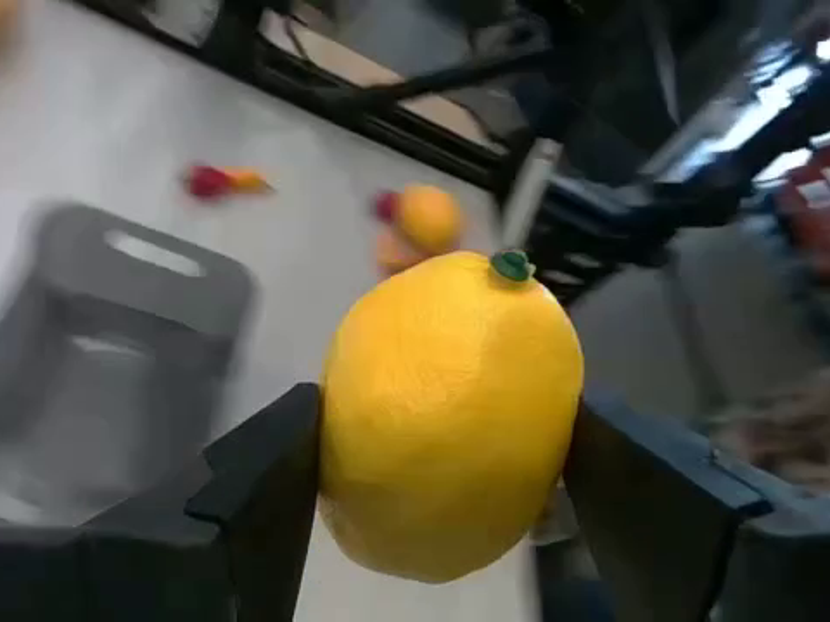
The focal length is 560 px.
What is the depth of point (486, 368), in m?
0.086
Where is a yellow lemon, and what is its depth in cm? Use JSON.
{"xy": [450, 415], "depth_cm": 8.5}
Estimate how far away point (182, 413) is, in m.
0.386
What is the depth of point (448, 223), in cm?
56.8
